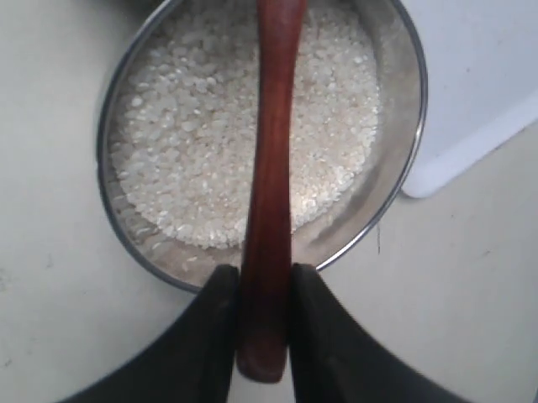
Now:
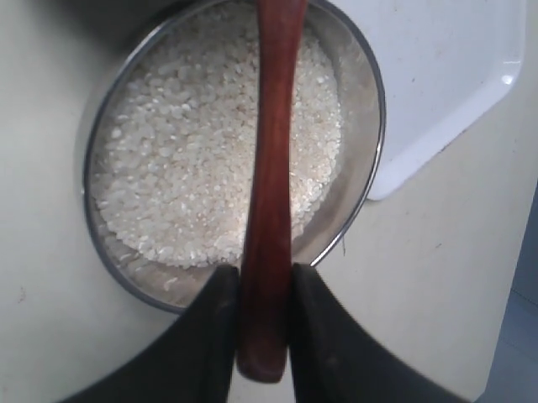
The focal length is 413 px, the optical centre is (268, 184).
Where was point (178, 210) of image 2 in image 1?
[199, 188]
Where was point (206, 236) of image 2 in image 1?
[227, 217]
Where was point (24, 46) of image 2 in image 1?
[59, 13]
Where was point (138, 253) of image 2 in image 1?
[157, 229]
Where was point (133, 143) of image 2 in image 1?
[154, 114]
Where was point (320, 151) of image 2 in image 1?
[354, 138]
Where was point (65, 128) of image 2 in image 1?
[95, 98]
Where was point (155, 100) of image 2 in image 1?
[178, 70]
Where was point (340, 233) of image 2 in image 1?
[369, 227]
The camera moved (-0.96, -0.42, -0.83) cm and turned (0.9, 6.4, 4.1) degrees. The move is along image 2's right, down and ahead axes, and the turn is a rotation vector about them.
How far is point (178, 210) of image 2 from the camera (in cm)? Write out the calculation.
Same point in image 1: (199, 188)
Lens distortion: small
With the camera's turn undone = (199, 188) rotated by (-0.9, -6.4, -4.1) degrees = (151, 201)
Parallax in x = 151 − 178 = -27 px
Pixels from centre = 151 − 268 = -117 px
Depth = (focal length × move right − pixels from centre × move ahead) ÷ parallax = (413 × (-0.96) − (-117) × (-0.83)) ÷ (-27) = (-396.48 − 97.11) ÷ (-27) = -493.59 ÷ (-27) = 18.3 cm
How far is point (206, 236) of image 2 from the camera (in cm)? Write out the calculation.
Same point in image 1: (227, 217)
Lens distortion: small
With the camera's turn undone = (227, 217) rotated by (-0.9, -6.4, -4.1) degrees = (182, 229)
Parallax in x = 182 − 206 = -24 px
Pixels from centre = 182 − 268 = -86 px
Depth = (focal length × move right − pixels from centre × move ahead) ÷ parallax = (413 × (-0.96) − (-86) × (-0.83)) ÷ (-24) = (-396.48 − 71.38) ÷ (-24) = -467.86 ÷ (-24) = 19.5 cm
